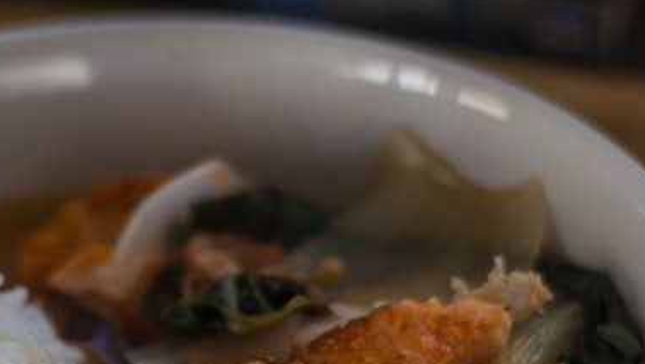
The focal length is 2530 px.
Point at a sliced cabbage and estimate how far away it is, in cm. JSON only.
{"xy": [425, 229], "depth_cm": 55.1}
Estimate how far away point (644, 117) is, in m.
0.621
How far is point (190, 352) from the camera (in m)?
0.536
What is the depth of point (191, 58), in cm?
57.5
